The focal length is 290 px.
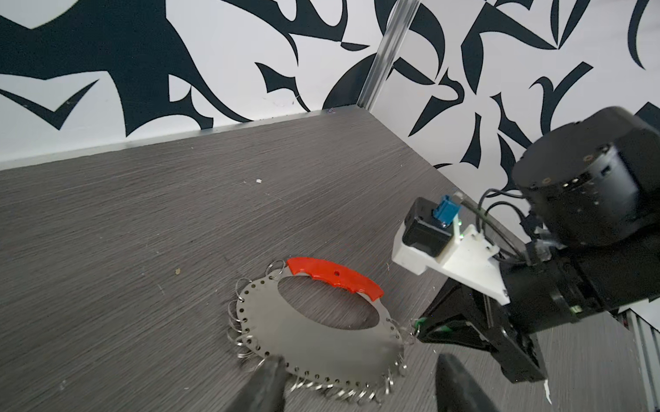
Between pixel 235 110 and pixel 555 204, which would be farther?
pixel 235 110

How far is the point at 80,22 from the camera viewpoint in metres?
0.31

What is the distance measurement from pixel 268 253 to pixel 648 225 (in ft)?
1.07

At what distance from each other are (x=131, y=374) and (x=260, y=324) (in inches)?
3.89

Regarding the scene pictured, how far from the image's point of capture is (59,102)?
342 millimetres

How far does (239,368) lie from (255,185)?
22.3 cm

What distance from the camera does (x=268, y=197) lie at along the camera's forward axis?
0.41 metres

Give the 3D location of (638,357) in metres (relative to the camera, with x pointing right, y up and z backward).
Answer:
(0.528, -0.244, -0.445)

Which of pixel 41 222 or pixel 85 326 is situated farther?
pixel 41 222

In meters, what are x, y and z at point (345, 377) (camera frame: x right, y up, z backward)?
(0.017, -0.155, -0.281)

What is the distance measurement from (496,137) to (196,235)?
60.0 cm

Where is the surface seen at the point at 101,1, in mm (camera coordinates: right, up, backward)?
(-226, 190, -315)

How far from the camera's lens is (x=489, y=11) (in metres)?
0.55

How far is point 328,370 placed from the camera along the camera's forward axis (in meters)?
0.28

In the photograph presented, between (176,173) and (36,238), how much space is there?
138 mm

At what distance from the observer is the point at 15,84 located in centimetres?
31.1

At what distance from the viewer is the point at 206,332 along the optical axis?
269 millimetres

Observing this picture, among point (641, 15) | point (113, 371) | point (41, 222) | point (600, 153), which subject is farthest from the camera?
point (641, 15)

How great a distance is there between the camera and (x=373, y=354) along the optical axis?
0.997 ft

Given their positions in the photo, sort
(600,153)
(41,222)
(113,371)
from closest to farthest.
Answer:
1. (600,153)
2. (113,371)
3. (41,222)

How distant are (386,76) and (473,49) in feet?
0.70

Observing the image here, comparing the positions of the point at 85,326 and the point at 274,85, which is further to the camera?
the point at 274,85

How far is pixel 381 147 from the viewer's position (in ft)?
2.04
